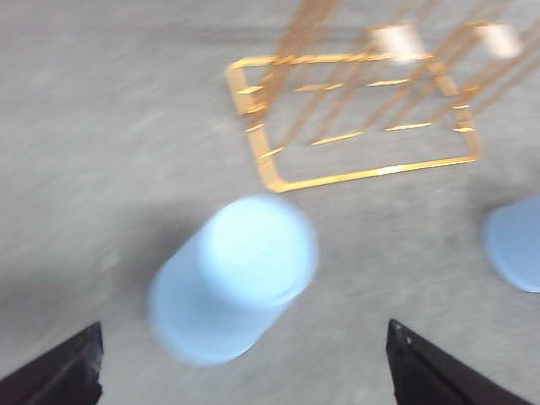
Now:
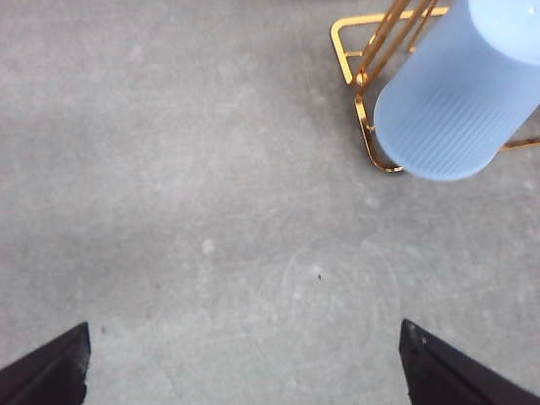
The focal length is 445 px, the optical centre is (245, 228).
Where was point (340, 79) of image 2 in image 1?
[239, 110]
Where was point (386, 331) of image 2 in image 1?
[285, 335]
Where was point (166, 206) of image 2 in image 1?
[69, 221]
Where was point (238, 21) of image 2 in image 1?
[144, 54]
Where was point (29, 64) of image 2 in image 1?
out of view
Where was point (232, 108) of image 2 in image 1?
[138, 131]
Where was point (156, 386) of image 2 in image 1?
hidden
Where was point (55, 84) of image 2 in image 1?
out of view
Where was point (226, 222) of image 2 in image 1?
[131, 236]
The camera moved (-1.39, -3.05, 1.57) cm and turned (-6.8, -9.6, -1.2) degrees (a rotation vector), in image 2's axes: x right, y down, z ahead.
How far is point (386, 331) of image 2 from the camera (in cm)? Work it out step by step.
Same point in image 1: (285, 335)
Lens distortion: small
Corrected for the turn = (285, 335) rotated by (6.8, 9.6, 1.2) degrees = (359, 284)
Parallax in y = 284 - 331 = -47 px
Pixels from centre = 284 - 228 = 56 px
Depth = (focal length × move down - pixels from centre × move ahead) / parallax = (445 × (-3.05) - 56 × 1.57) / (-47) = (-1357.25 - 87.92) / (-47) = -1445.17 / (-47) = 30.7 cm
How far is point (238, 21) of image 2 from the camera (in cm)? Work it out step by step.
Same point in image 1: (144, 54)
Lens distortion: small
Corrected for the turn = (144, 54) rotated by (6.8, 9.6, 1.2) degrees = (221, -7)
Parallax in y = -7 - 21 = -28 px
Pixels from centre = -7 - 228 = -235 px
Depth = (focal length × move down - pixels from centre × move ahead) / parallax = (445 × (-3.05) - (-235) × 1.57) / (-28) = (-1357.25 - (-368.95)) / (-28) = -988.3 / (-28) = 35.3 cm
